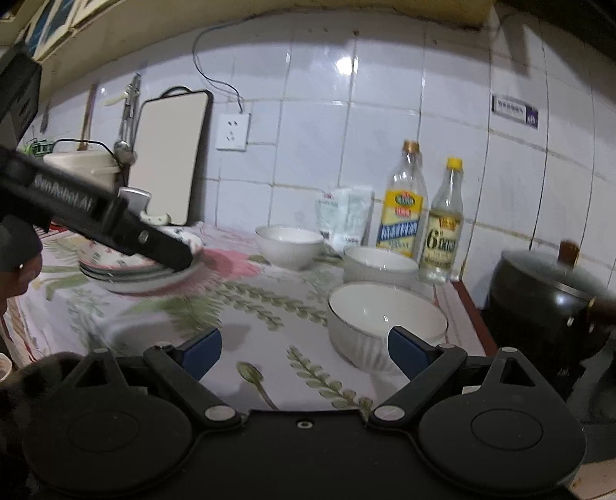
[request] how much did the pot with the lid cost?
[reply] can't tell from the photo
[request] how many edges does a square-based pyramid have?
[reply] 8 edges
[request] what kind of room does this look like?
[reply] a kitchen
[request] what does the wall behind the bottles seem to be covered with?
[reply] glazed ceramic tiles
[request] Can you tell if the spot at pixel (134, 123) is more than 200 cm away from the camera? Return a boolean.
[reply] false
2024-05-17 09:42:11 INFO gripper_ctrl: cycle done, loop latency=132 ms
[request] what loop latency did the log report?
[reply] 132 ms
